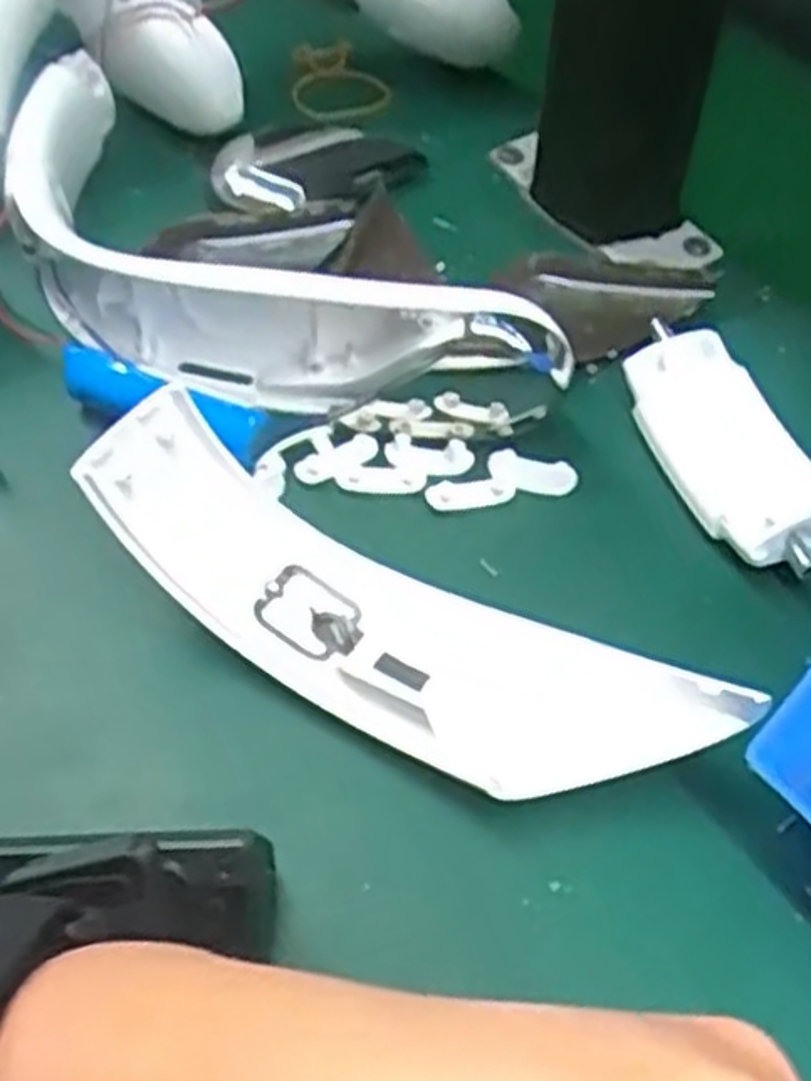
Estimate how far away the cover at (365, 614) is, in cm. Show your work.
Opposite edges: (75, 461), (663, 763)
True span ≈ 16.9 cm
Span in pixels = √((663 − 75)² + (763 − 461)²) = 661 px
Focal length ≈ 1130 px
Distance = focal length × true span / span in pixels = 1130 × 16.9 / 661 = 28.9 cm
